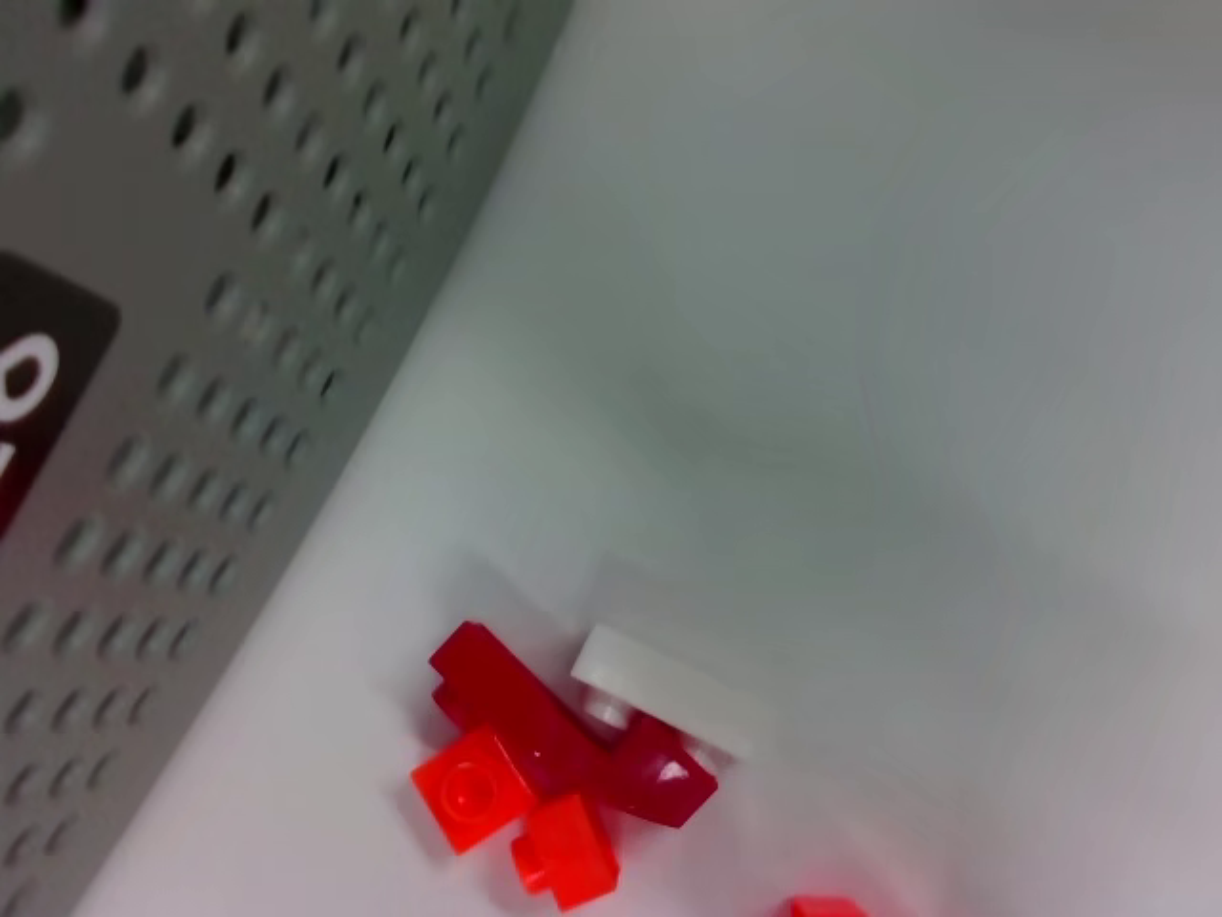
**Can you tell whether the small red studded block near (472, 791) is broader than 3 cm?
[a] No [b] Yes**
a

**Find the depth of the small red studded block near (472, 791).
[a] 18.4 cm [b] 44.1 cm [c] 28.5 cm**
a

